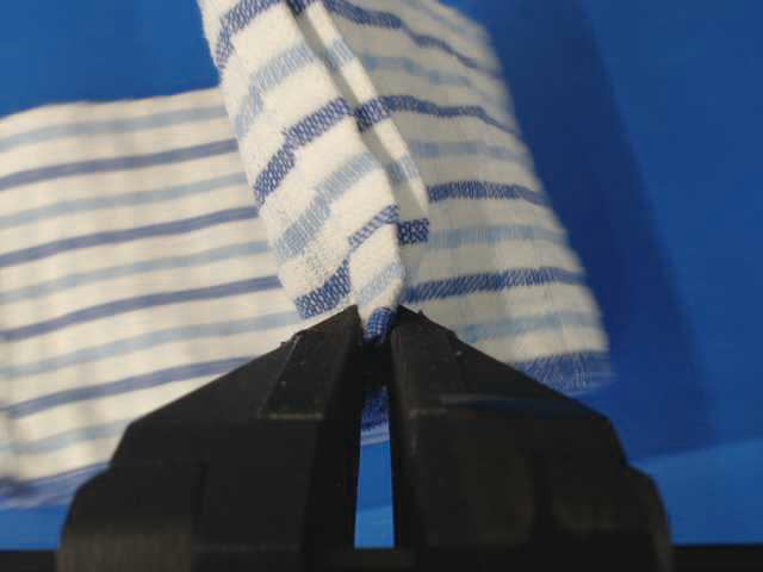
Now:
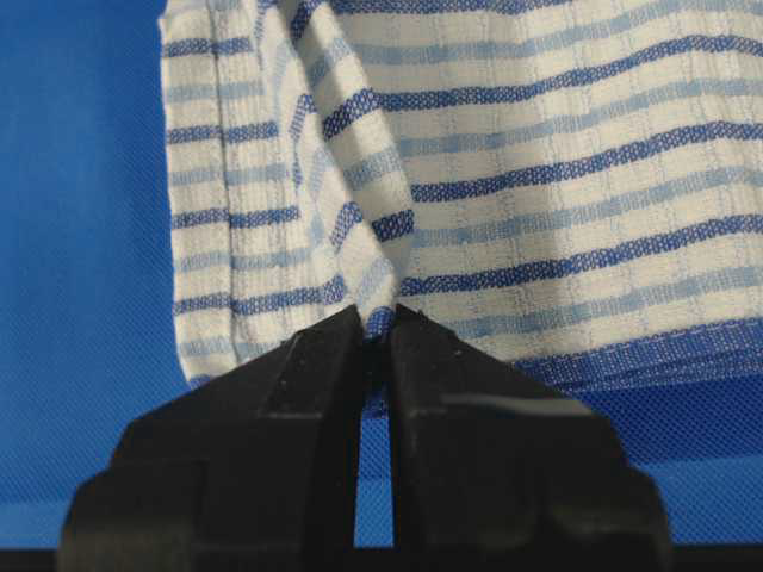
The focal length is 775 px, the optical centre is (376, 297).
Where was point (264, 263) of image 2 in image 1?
[28, 372]
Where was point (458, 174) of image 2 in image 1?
[190, 282]
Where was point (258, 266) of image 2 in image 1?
[23, 375]
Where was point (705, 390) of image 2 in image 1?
hidden
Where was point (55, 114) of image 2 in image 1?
out of view
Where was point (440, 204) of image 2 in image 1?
[175, 309]
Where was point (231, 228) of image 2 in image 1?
[1, 343]
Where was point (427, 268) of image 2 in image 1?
[164, 364]
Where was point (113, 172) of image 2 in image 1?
out of view
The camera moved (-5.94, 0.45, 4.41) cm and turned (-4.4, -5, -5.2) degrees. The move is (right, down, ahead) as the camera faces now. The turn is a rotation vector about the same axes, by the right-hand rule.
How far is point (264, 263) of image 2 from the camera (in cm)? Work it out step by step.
In image 1: (28, 372)
Lens distortion: small
Corrected for the turn = (28, 372) rotated by (4.4, 5, 5.2) degrees = (105, 283)
Parallax in x = 105 − 264 = -159 px
Pixels from centre = 105 − 376 = -271 px
Depth = (focal length × move right − pixels from centre × move ahead) ÷ parallax = (775 × (-5.94) − (-271) × 4.41) ÷ (-159) = (-4603.5 − (-1195.11)) ÷ (-159) = -3408.39 ÷ (-159) = 21.4 cm
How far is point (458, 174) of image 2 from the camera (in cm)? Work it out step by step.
In image 1: (190, 282)
Lens distortion: small
Corrected for the turn = (190, 282) rotated by (4.4, 5, 5.2) degrees = (264, 209)
Parallax in x = 264 − 458 = -194 px
Pixels from centre = 264 − 376 = -112 px
Depth = (focal length × move right − pixels from centre × move ahead) ÷ parallax = (775 × (-5.94) − (-112) × 4.41) ÷ (-194) = (-4603.5 − (-493.92)) ÷ (-194) = -4109.58 ÷ (-194) = 21.2 cm
